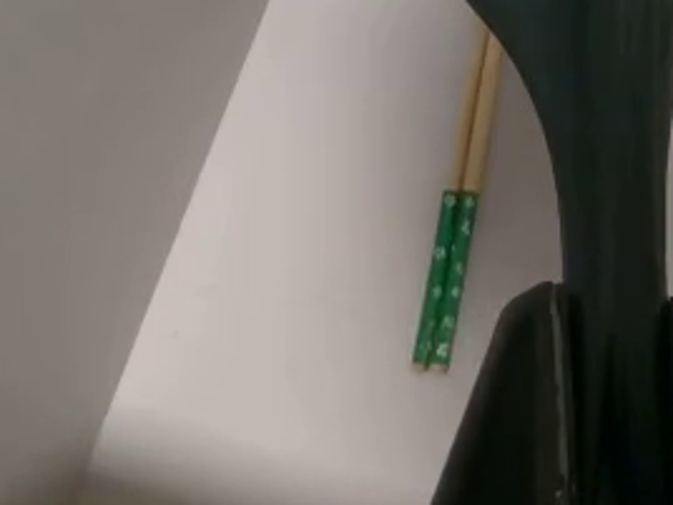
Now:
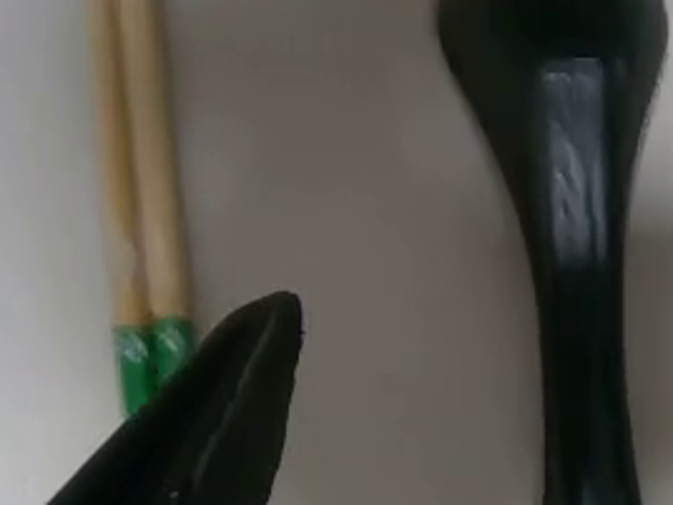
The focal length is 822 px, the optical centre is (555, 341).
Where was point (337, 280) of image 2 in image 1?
[549, 199]
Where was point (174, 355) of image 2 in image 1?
[463, 211]
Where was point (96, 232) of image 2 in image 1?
[441, 145]
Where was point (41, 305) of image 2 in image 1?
[406, 171]
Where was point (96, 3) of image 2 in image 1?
[472, 39]
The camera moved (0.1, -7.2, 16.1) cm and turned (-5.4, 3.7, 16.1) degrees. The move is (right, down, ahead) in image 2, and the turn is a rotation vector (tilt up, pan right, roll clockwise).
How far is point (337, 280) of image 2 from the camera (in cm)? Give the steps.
In image 1: (549, 199)
Lens distortion: small
With the camera's turn undone = (549, 199) rotated by (5.4, -3.7, -16.1) degrees = (445, 133)
Disparity in y = 133 - 280 = -147 px
Pixels from centre = 133 - 341 = -208 px
Depth = (focal length · move down - pixels from centre · move ahead) / disparity = (822 · (-7.2) - (-208) · 16.1) / (-147) = (-5918.4 - (-3348.8)) / (-147) = -2569.6 / (-147) = 17.5 cm
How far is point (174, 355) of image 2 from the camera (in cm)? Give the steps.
In image 1: (463, 211)
Lens distortion: small
With the camera's turn undone = (463, 211) rotated by (5.4, -3.7, -16.1) degrees = (363, 169)
Disparity in x = 363 - 174 = 189 px
Pixels from centre = 363 - 555 = -192 px
Depth = (focal length · move right - pixels from centre · move ahead) / disparity = (822 · 0.1 - (-192) · 16.1) / 189 = (82.2 - (-3091.2)) / 189 = 3173.4 / 189 = 16.8 cm
